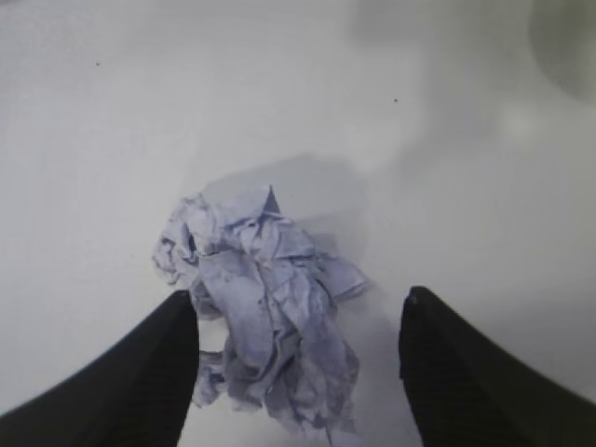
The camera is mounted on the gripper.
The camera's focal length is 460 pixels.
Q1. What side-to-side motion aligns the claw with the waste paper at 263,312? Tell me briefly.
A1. That's 0.8 centimetres left.

